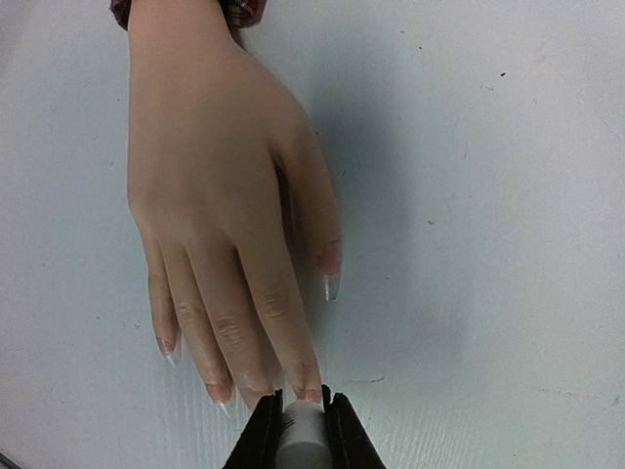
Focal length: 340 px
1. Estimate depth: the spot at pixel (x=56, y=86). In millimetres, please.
175 mm.
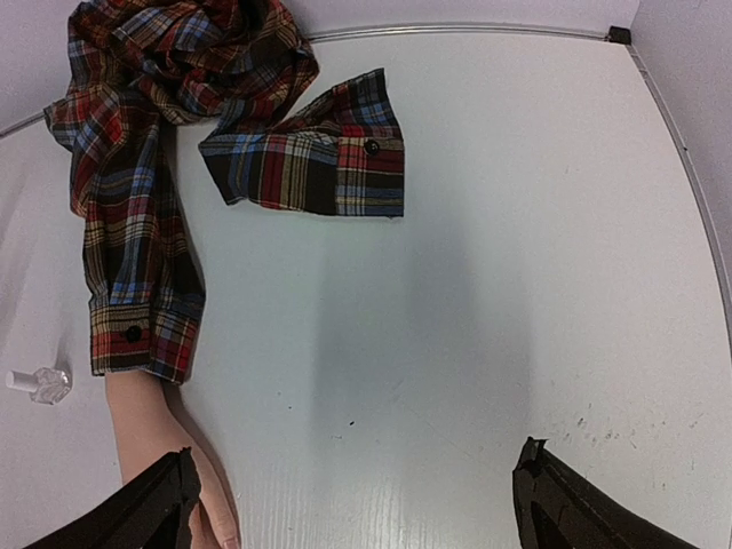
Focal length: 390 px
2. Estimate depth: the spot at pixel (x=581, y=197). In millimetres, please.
288 mm.
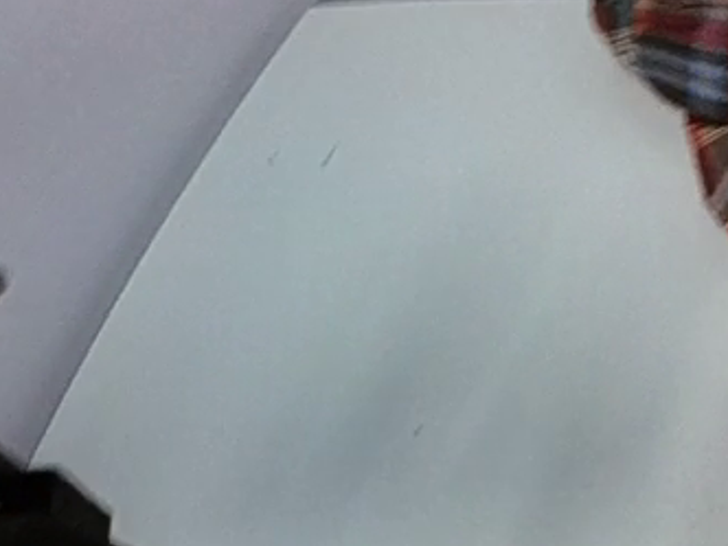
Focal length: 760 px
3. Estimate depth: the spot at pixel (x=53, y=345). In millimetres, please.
625 mm.
